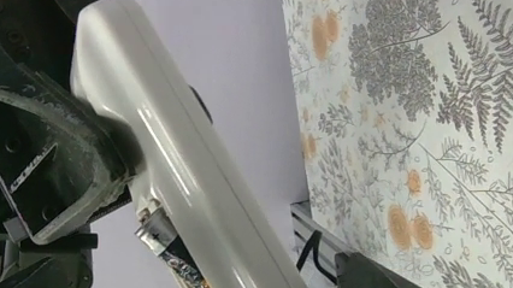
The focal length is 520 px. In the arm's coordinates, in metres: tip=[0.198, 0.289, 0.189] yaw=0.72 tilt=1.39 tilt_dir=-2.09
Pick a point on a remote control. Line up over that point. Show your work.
Remote control: pixel (210, 211)
Where the gripper would land: (204, 268)
Offset right in the picture ≈ -0.009 m
Offset up in the picture ≈ 0.022 m
Picture right, in the arm's axes = (cos(yaw), sin(yaw)) = (cos(0.72), sin(0.72)) = (0.752, 0.659)
Picture up, in the arm's axes = (-sin(yaw), cos(yaw)) = (-0.659, 0.752)
Move = offset right × picture right + offset up × picture up = -0.009 × (0.752, 0.659) + 0.022 × (-0.659, 0.752) = (-0.021, 0.011) m
Goal = tip + move = (0.198, 0.289) + (-0.021, 0.011) = (0.177, 0.300) m
Distance to move = √((-0.021)² + 0.011²) = 0.024 m
Lined up to begin with (within 0.02 m)? 0.024 ≥ 0.02, so no
